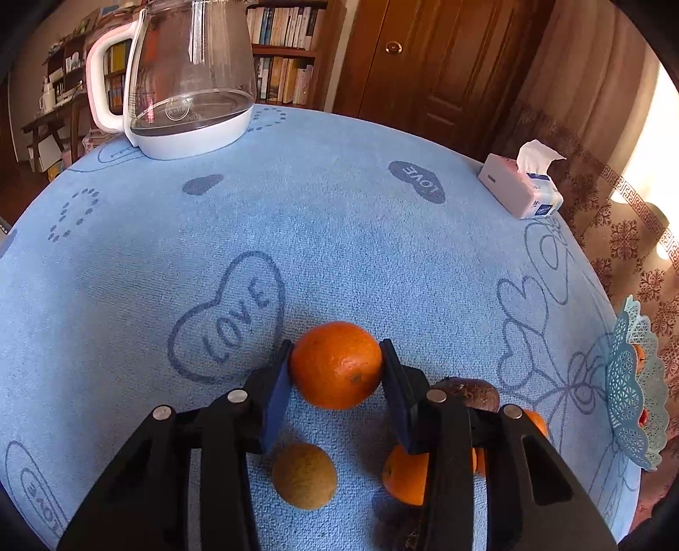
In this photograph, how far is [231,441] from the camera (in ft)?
0.18

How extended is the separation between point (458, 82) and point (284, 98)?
0.80 metres

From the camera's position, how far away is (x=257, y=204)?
0.590ft

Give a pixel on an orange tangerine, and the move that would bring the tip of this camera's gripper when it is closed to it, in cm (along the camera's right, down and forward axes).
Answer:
[336, 365], offset (0.0, -0.3, -3.8)

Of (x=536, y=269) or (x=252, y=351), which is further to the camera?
(x=536, y=269)

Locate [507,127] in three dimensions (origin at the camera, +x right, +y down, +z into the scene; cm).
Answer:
(72.3, -64.2, 78.2)

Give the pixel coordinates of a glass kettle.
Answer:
[187,81]

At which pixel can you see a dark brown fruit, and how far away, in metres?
[467,392], 0.092 metres

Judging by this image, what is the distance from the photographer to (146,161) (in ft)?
0.64

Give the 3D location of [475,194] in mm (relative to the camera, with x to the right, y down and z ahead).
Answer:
(171, -105, 277)

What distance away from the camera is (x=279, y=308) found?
0.14m

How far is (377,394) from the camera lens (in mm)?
120

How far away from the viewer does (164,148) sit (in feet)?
0.63

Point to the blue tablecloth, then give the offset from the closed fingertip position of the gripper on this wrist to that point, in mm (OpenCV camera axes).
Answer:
(340, 237), offset (3, -63, 46)

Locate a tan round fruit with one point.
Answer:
(304,476)

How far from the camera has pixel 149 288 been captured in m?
0.12

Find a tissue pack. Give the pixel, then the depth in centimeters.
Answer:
[520,187], 25.5 centimeters

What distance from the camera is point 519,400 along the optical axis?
127 mm

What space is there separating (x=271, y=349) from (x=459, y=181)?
0.30 meters

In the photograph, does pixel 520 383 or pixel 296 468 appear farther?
pixel 520 383

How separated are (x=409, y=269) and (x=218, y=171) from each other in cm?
17.9

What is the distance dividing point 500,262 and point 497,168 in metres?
0.17

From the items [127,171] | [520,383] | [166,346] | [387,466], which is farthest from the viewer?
[127,171]
